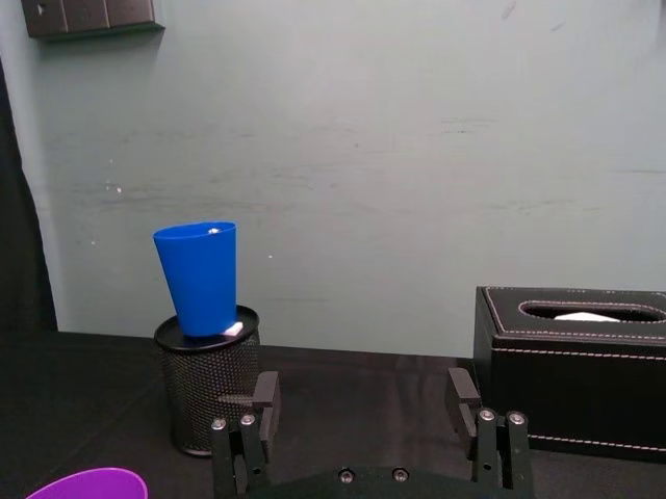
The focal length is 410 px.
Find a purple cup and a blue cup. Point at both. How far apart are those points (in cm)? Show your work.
Purple cup: pixel (102, 482), depth ≈ 21.0 cm
Blue cup: pixel (198, 252), depth ≈ 29.1 cm
Difference across the image ≈ 12.1 cm
Depth difference = 29.1 − 21.0 = 8.1 cm
Total distance = √(difference across the image² + depth difference²) = √(12.1² + 8.1²) = 14.6 cm
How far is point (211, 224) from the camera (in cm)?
34.7
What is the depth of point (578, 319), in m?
0.337
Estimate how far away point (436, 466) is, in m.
0.304
